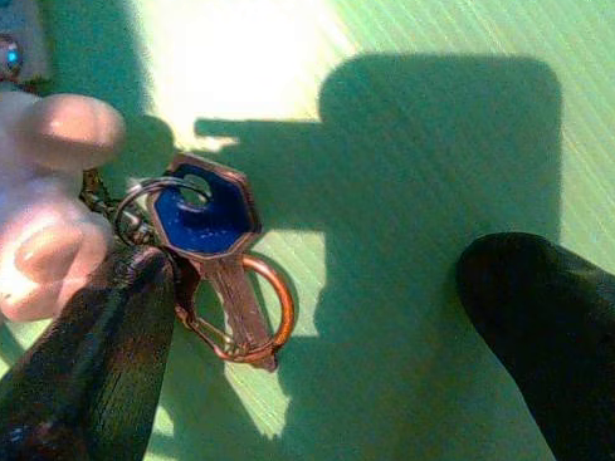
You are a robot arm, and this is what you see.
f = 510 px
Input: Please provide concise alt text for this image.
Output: A key and rings on a green surface between dark gripper fingers.
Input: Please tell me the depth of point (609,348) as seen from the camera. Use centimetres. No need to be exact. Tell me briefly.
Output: That's 8 centimetres.
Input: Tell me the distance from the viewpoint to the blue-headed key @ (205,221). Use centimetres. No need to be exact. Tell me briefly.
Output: That's 10 centimetres.
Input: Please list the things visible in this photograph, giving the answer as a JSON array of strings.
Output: ["key with a blue head", "metal key ring", "orange-brown metal ring or clip", "pale pink rounded object", "two dark gripper fingers", "green surface", "shadows"]
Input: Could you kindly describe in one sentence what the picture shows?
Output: A blue-headed key on a metal ring lies on a sunlit green surface beside a pale pink rounded object, with two dark gripper fingers and a large shadow in view.
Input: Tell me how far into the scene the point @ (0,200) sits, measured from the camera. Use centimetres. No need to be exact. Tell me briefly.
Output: It's roughly 8 centimetres from the lens.
